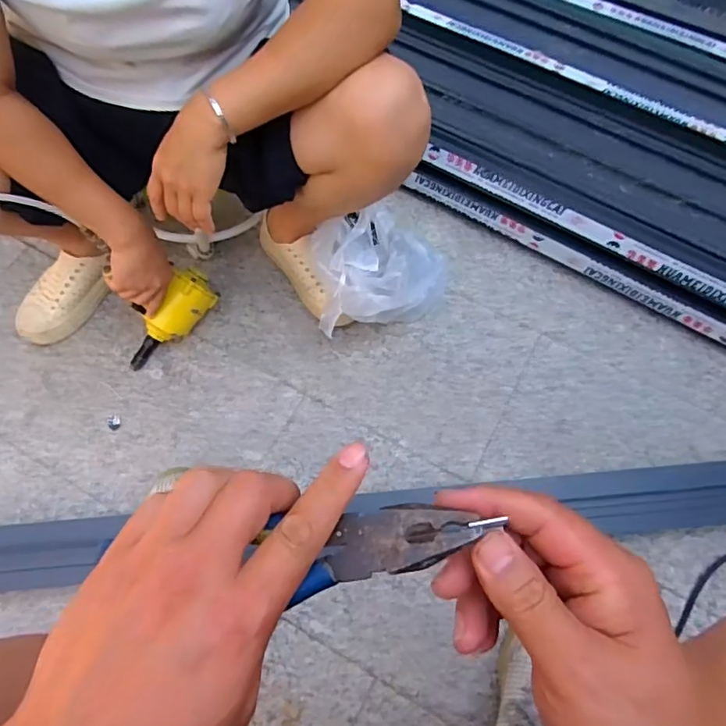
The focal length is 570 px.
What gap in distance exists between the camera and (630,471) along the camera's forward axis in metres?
0.890

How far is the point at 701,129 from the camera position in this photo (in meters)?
1.115

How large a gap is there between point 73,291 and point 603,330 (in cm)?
89.9

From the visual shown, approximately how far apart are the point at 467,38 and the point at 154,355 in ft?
3.086

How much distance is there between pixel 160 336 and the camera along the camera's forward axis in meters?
0.929

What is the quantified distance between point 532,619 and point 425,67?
1248 mm

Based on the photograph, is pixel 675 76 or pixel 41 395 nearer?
pixel 41 395

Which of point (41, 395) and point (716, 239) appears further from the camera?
point (716, 239)

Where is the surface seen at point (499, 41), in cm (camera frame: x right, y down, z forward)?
(29.1, -68.7, 122.4)

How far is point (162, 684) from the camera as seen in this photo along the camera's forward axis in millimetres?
226

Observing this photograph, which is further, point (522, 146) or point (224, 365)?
point (522, 146)

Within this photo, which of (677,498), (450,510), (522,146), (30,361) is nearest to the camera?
(450,510)

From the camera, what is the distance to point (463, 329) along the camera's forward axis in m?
0.994

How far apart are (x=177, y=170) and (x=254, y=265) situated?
412 mm

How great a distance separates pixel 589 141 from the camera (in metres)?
1.136

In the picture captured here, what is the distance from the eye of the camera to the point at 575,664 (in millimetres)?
239

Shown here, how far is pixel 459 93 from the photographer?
4.046 ft

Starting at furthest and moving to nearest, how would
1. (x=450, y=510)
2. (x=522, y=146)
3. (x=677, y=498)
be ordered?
(x=522, y=146)
(x=677, y=498)
(x=450, y=510)

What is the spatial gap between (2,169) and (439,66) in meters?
0.915

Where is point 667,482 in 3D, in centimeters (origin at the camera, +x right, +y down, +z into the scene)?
(46.3, 18.3, 87.2)

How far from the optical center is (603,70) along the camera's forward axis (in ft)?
3.926

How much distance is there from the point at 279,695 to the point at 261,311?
588 millimetres

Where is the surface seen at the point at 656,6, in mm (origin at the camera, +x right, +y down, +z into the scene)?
(669, -813, 1306)
